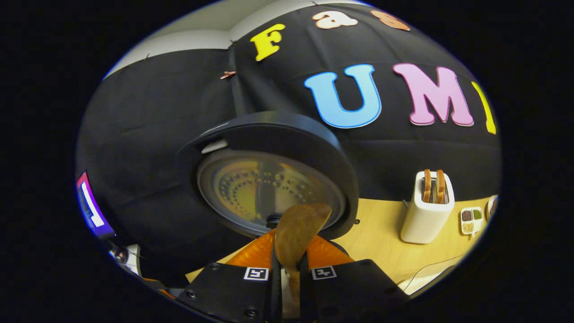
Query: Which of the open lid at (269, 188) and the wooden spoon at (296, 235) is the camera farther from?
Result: The open lid.
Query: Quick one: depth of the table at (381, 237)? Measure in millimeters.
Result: 325 mm.
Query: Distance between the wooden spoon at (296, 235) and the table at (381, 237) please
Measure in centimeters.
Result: 42.2 cm.
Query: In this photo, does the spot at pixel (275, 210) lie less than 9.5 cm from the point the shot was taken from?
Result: No.
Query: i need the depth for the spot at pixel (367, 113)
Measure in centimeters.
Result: 46.6 cm.
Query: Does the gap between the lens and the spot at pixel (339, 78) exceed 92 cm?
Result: No.
